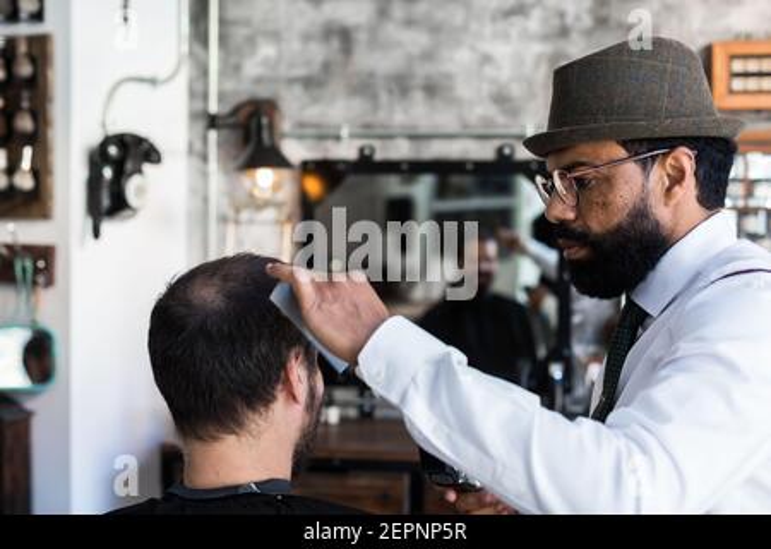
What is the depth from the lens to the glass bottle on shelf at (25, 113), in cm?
306.2
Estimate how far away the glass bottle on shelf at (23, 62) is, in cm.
305.7
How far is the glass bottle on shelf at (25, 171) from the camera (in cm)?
306.4
